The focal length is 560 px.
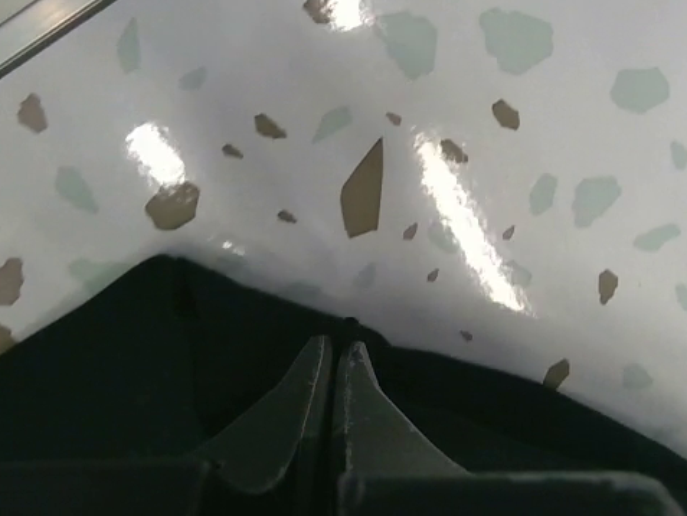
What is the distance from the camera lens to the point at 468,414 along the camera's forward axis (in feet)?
0.663

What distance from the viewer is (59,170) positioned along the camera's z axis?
0.178m

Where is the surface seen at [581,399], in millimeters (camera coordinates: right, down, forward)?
(90, 54, 208)

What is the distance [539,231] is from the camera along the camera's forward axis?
18.7 cm

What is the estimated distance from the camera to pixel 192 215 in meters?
0.183

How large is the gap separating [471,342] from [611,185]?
0.071 meters

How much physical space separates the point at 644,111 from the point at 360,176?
94 mm

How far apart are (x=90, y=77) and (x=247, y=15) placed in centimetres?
5.1

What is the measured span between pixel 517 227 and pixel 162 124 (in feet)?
0.390

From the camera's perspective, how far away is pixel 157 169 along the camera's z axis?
17.9cm

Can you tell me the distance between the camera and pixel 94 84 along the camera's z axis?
0.170 meters

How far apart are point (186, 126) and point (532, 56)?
10.8 cm

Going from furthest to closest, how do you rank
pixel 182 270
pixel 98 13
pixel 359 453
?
1. pixel 182 270
2. pixel 98 13
3. pixel 359 453

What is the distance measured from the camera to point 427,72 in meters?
0.171

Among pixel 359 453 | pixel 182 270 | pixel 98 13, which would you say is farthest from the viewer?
pixel 182 270

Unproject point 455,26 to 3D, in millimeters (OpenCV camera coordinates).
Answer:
(34, -69, 167)

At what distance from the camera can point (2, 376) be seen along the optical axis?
0.644ft

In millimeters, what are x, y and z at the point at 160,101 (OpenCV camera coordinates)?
(-55, -47, 172)

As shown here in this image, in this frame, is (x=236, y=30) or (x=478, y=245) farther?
(x=478, y=245)

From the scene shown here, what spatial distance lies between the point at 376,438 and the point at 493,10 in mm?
136

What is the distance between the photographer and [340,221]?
7.27 inches

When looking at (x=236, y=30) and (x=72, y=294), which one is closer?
(x=236, y=30)
